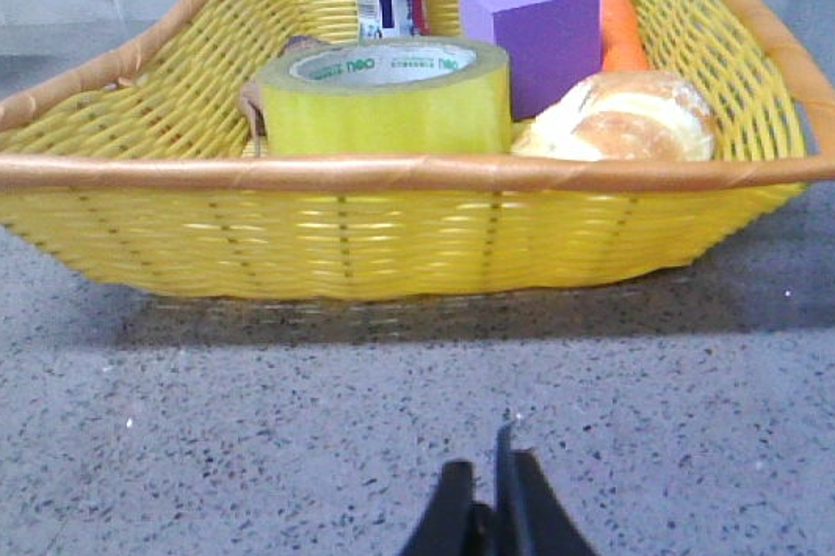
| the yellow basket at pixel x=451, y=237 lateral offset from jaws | 0.012 metres left. |
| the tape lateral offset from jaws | 0.038 metres left. |
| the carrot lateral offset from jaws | 0.076 metres right. |
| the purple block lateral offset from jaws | 0.021 metres right. |
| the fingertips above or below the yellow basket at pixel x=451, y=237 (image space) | Below. |
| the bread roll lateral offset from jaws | 0.050 metres right. |
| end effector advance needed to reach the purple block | 0.322 metres. |
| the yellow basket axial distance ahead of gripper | 0.147 metres. |
